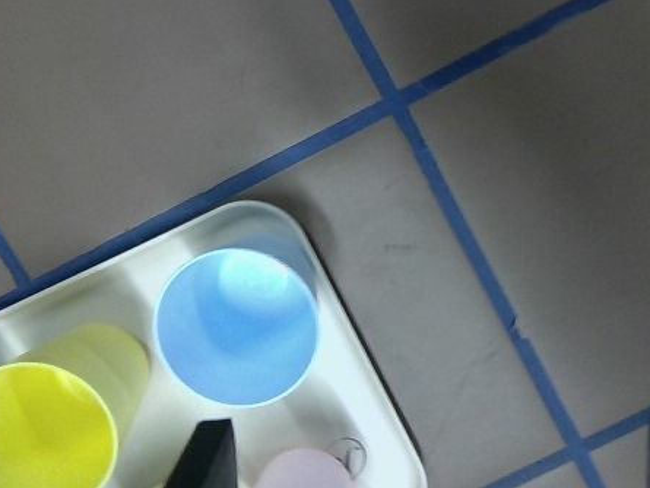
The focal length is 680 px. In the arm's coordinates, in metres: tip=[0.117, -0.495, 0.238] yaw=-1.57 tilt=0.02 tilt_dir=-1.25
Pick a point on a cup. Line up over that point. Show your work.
Cup: pixel (41, 425)
Spot straight below the gripper: (401, 243)
Error right in the image ≈ -0.192 m
Error up in the image ≈ -0.083 m
Image right, in the arm's axes = (cos(yaw), sin(yaw)) = (cos(-1.57), sin(-1.57)) = (0.001, -1.000)
Image up, in the arm's axes = (-sin(yaw), cos(yaw)) = (1.000, 0.001)
Move = error right × image right + error up × image up = -0.192 × (0.001, -1.000) + (-0.083) × (1.000, 0.001) = (-0.083, 0.192) m
Target = tip + move = (0.117, -0.495) + (-0.083, 0.192) = (0.034, -0.303) m
Length of the move = √((-0.083)² + 0.192²) = 0.209 m
Lined up before moving (within 0.02 m)? 0.209 ≥ 0.02, so no
